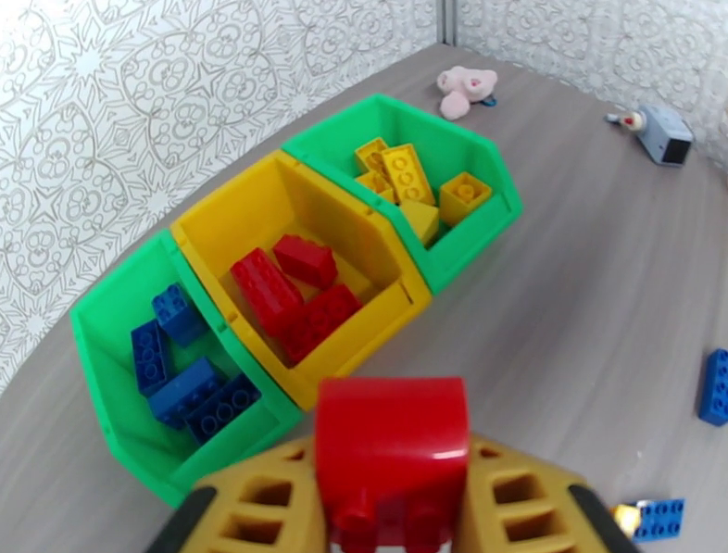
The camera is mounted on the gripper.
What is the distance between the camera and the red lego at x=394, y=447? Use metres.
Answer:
0.068 metres
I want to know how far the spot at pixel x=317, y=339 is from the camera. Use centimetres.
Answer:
27.5 centimetres
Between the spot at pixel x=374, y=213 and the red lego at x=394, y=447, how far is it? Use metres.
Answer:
0.207 metres
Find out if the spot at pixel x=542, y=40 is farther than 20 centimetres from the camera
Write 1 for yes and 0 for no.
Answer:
1
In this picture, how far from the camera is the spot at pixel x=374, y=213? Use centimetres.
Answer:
26.1 centimetres
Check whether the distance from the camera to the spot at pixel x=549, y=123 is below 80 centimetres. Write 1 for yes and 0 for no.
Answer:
1
